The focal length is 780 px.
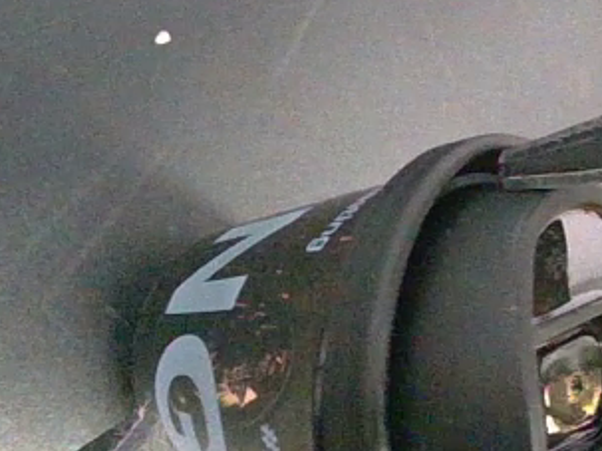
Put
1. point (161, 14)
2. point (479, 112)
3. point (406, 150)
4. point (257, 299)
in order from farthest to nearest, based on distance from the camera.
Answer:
point (479, 112) > point (406, 150) > point (161, 14) > point (257, 299)

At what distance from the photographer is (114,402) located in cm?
19.1

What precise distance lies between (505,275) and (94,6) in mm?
130

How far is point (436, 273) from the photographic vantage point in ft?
0.379

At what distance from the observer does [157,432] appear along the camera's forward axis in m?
0.095

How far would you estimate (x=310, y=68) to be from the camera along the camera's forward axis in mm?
239

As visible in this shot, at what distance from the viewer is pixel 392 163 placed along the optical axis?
26.0cm

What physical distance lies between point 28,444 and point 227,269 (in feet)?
0.203

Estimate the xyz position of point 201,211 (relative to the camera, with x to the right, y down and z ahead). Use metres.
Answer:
(-0.025, -0.004, 0.210)

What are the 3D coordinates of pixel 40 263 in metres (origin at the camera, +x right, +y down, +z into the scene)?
(-0.057, 0.008, 0.181)

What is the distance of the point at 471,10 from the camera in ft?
0.977

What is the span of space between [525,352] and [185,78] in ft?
0.435

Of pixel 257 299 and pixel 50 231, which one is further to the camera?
pixel 50 231

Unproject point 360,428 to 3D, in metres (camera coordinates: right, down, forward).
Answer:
(0.009, 0.029, 0.112)

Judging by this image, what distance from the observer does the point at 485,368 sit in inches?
4.23

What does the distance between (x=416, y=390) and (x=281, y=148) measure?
0.415ft

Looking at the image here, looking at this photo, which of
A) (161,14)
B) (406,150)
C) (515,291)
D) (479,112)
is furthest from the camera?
(479,112)

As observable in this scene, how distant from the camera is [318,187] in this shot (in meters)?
0.238

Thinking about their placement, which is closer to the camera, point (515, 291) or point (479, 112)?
point (515, 291)

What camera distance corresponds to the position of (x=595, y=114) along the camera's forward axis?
14.15 inches

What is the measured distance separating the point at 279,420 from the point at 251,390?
1.0cm

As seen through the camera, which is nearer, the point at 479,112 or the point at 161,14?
the point at 161,14
